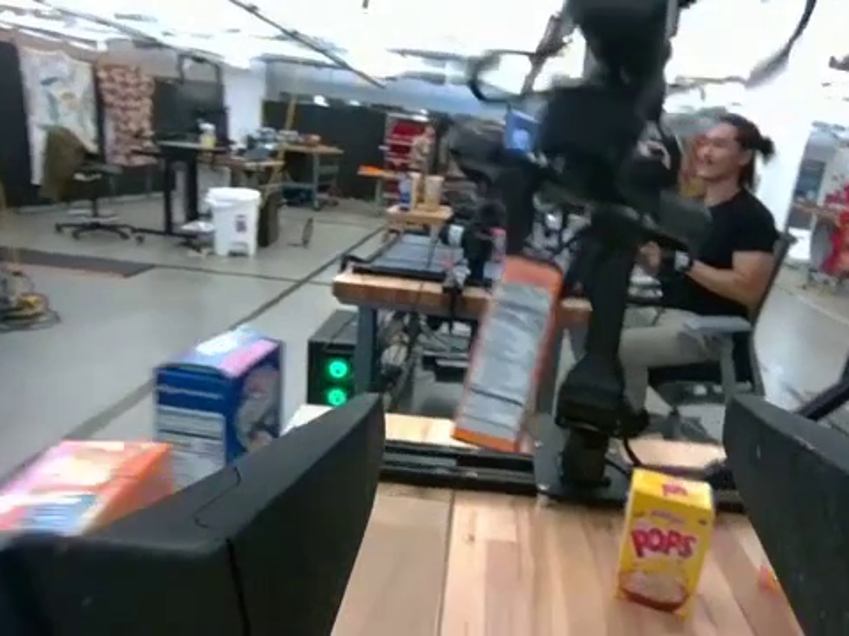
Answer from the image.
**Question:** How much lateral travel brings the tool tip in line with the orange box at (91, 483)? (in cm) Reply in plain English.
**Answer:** Compared with the fingertips, the orange box at (91, 483) sits off to the side by 15.9cm left.

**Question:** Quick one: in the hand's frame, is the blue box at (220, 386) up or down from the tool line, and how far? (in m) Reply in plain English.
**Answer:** The TCP, moving up or down in the gripper frame to center on the blue box at (220, 386), needs to go 0.080m down.

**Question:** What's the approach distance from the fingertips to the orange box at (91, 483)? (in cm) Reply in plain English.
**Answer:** Along the tool axis, the orange box at (91, 483) sits beyond the tool tip by 7.3cm.

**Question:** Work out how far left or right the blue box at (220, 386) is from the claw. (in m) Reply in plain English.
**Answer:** The left/right gap between the gripper fingers and the blue box at (220, 386) measures 0.165m left.

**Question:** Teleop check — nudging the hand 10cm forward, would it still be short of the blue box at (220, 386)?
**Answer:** Yep.

